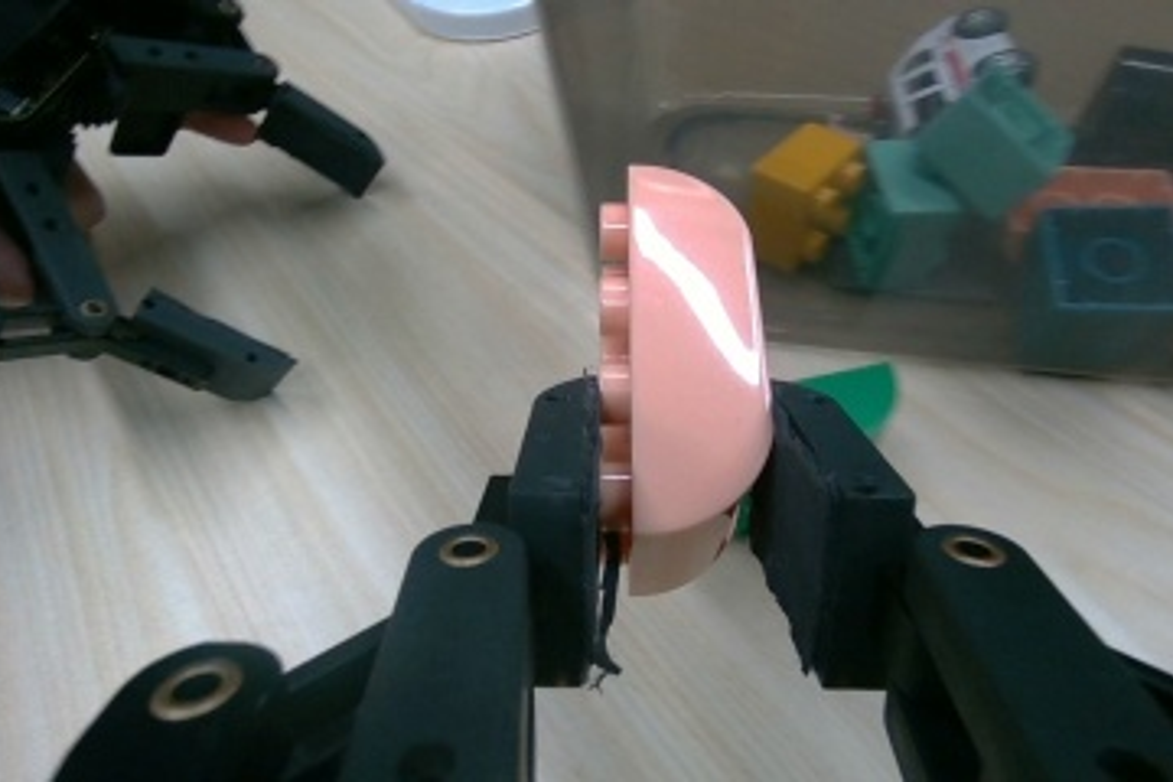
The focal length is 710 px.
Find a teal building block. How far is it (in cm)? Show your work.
Position in the image: (995, 141)
Endpoints: (951, 188), (1038, 101)
Span in pixels = sqrt((1038 - 951)^2 + (188 - 101)^2) = 123 px
Real span: about 2.3 cm
Distance = focal length * real span / span in pixels = 710 * 2.3 / 123 = 13.3 cm
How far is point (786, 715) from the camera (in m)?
0.154
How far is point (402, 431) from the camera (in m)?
0.202
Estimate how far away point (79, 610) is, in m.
0.175
